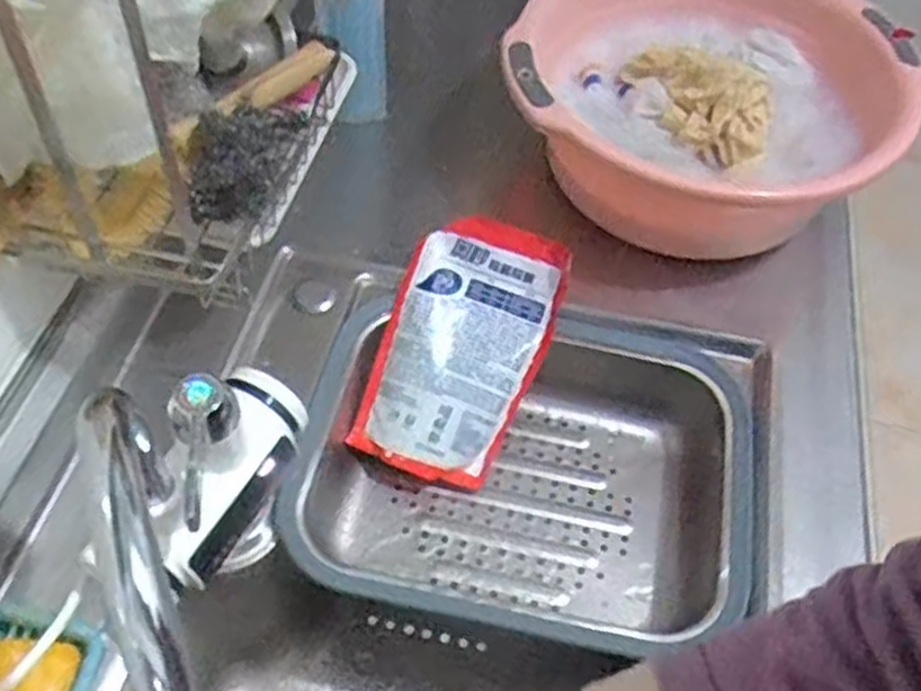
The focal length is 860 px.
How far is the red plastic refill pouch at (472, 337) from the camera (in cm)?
72.5
